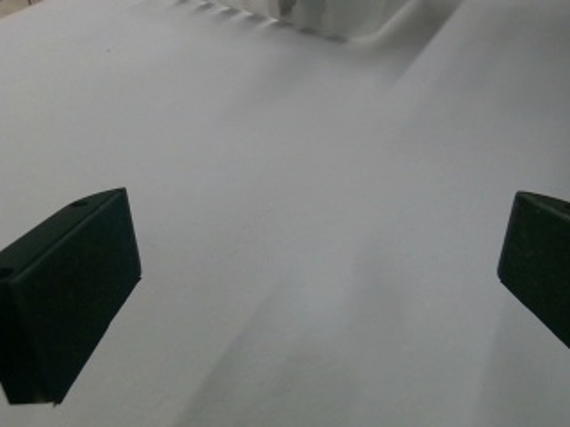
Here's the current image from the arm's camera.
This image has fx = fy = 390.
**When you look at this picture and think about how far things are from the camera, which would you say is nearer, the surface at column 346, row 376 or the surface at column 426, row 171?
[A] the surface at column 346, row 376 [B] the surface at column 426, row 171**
[A] the surface at column 346, row 376

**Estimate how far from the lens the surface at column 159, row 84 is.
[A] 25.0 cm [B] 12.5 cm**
[A] 25.0 cm

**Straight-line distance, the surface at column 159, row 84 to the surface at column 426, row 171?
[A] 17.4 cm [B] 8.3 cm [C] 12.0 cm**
[A] 17.4 cm

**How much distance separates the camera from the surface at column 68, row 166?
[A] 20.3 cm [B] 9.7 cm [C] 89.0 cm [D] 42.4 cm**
[A] 20.3 cm

